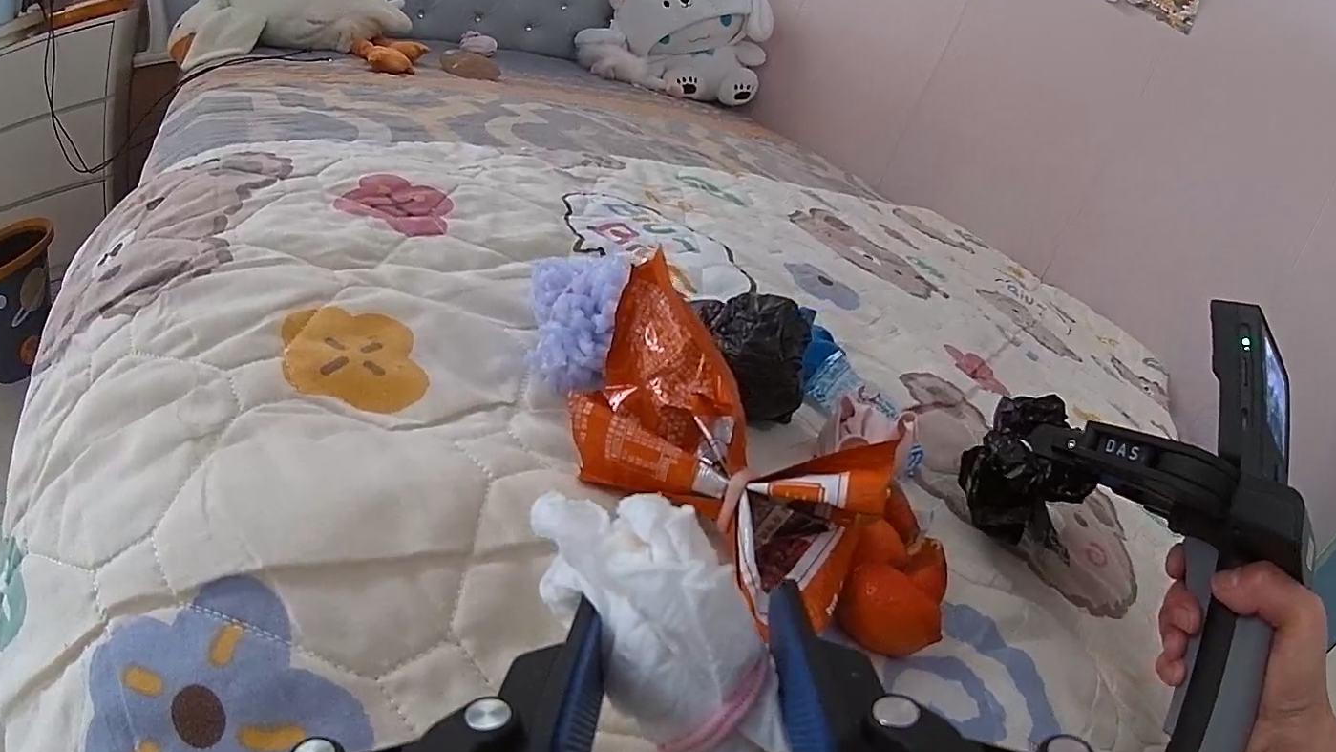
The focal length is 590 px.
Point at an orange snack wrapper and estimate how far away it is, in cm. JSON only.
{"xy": [664, 423], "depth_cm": 20.6}
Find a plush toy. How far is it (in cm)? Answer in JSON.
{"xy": [685, 31], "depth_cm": 162.8}
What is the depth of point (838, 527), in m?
0.21
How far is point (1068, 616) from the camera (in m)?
0.27
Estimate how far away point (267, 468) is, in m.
0.15
